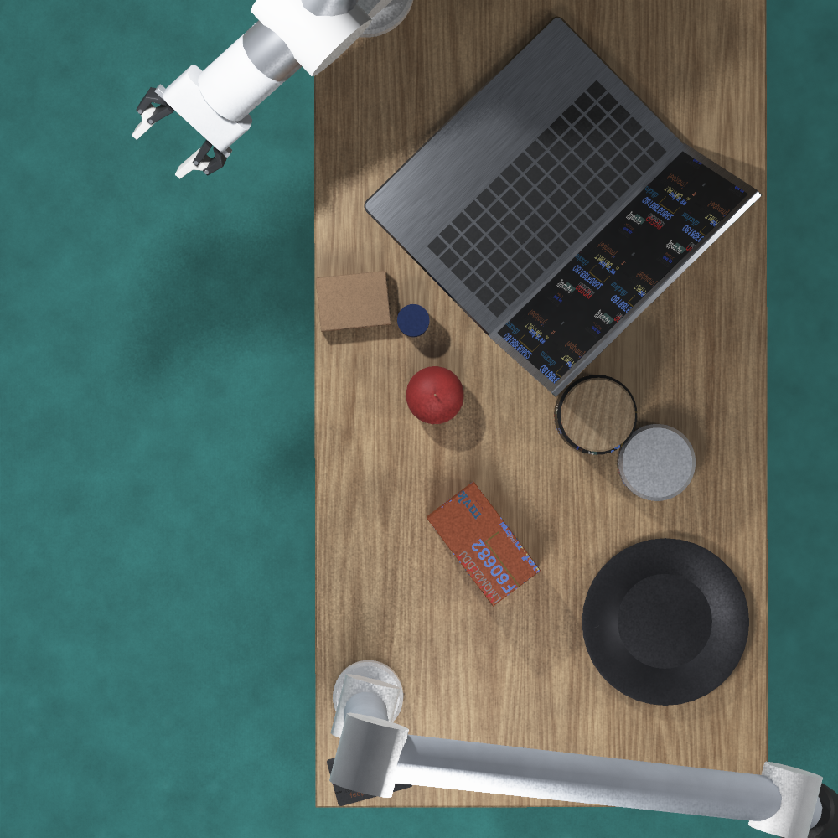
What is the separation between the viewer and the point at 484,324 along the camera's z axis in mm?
3411

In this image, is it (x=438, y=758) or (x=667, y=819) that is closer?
(x=438, y=758)

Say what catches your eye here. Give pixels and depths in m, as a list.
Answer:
- plate (665, 622): 3.419 m
- box (353, 301): 3.394 m

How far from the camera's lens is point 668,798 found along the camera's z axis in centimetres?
295.3

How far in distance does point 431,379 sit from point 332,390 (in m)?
0.12

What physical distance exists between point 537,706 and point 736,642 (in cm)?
23.2

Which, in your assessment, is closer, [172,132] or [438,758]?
[438,758]

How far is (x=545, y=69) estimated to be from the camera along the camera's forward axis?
3.41m

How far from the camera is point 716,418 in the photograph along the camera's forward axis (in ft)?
11.23

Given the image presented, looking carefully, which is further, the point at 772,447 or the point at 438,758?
the point at 772,447

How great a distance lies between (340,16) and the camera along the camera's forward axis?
3057mm

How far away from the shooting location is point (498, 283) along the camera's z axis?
3.41 m

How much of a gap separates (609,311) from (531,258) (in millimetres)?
166

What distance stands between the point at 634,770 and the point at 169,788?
1444mm

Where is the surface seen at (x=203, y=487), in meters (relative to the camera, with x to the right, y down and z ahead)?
(-0.299, 0.095, 4.263)

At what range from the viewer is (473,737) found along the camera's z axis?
3424 millimetres

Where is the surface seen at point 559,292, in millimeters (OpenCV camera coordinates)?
(154, -138, 3372)

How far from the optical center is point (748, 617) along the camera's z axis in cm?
340.9
